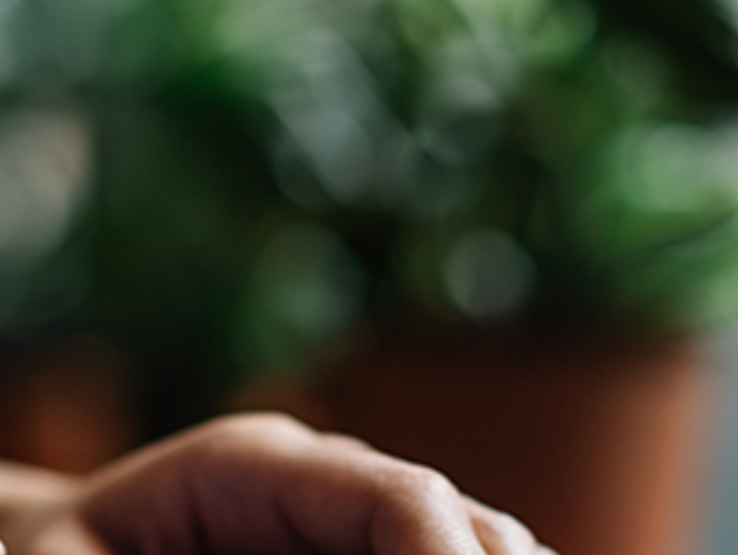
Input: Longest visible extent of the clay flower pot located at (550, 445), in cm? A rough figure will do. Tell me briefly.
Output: Along its longest axis, the clay flower pot located at (550, 445) measures 15 cm.
